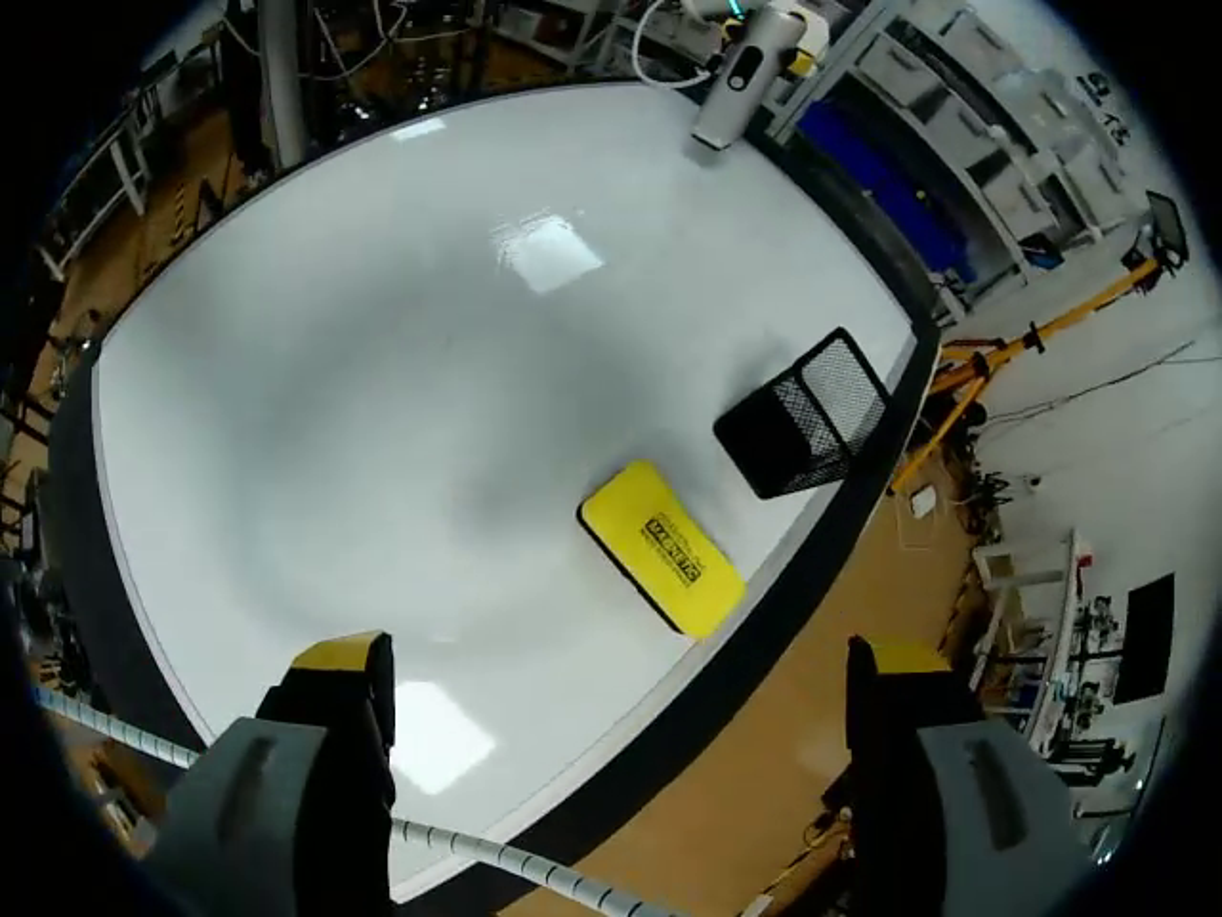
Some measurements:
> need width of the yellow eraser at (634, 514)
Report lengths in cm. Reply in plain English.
The width across the yellow eraser at (634, 514) works out to 5 centimeters.
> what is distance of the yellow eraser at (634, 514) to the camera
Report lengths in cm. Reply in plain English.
The z-distance from the camera to the yellow eraser at (634, 514) is 23 centimeters.
